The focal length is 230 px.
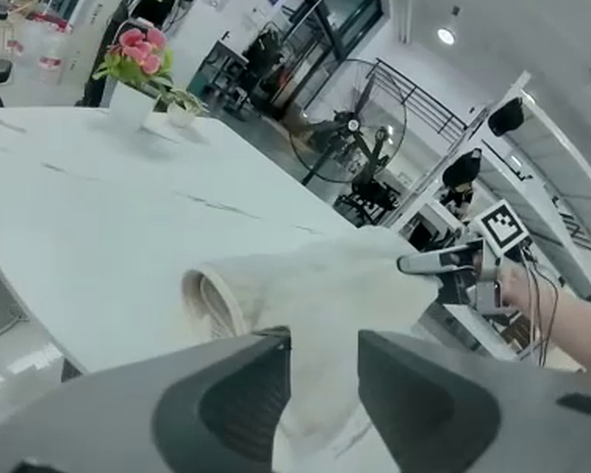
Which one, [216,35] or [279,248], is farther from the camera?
[216,35]

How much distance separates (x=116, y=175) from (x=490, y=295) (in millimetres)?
516

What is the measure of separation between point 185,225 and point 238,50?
13.026 ft

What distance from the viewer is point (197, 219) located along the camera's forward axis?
30.1cm

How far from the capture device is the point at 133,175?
27.2cm

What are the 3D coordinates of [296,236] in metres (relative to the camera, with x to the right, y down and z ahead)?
(0.001, 0.000, 0.445)

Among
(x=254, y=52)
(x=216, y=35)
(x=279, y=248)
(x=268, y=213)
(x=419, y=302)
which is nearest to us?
(x=419, y=302)

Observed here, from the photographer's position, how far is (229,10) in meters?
2.277

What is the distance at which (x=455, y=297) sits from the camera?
31.8 centimetres

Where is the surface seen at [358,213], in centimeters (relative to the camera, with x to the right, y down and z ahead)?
(84.6, -31.3, 307.2)

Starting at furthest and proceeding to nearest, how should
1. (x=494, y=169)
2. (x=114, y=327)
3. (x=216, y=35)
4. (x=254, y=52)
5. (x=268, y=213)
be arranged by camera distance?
(x=254, y=52)
(x=216, y=35)
(x=494, y=169)
(x=268, y=213)
(x=114, y=327)

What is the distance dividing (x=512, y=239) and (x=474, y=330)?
1419mm

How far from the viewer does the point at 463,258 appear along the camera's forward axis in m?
0.287

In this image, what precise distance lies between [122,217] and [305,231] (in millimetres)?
338

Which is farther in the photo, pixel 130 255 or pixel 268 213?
pixel 268 213

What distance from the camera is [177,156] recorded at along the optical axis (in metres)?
0.377

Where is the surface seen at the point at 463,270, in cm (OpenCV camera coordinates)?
(24.4, 5.4, 29.5)

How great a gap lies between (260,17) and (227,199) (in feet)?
13.033

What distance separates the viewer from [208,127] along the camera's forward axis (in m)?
0.596

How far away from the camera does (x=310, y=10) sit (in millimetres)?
3370

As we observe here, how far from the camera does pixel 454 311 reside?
1253 mm

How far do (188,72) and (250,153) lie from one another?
2619 mm

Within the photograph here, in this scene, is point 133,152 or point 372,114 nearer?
point 133,152
